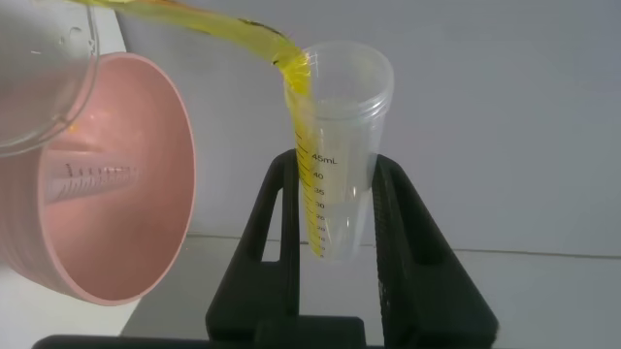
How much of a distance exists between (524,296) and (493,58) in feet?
1.077

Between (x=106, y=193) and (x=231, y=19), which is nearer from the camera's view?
(x=106, y=193)

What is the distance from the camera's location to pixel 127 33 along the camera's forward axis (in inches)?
10.91

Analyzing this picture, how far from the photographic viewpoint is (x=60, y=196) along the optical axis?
0.186 m

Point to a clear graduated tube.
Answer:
(92, 174)

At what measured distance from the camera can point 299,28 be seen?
26.9 cm

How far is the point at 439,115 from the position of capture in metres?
0.305

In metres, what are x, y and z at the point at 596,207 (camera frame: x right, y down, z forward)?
(0.324, 0.034, 0.350)

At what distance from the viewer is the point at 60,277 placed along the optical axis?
13.5 centimetres

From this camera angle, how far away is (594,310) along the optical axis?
1.350ft

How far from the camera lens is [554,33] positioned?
0.257 meters

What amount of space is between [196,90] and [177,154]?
83 mm

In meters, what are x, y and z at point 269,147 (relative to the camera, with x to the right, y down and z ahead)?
(-0.041, -0.032, 0.336)

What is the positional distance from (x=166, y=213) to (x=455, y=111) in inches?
10.86

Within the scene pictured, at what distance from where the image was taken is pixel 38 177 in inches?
4.78

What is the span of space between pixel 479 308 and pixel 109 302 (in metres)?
0.179

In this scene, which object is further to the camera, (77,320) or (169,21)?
(169,21)
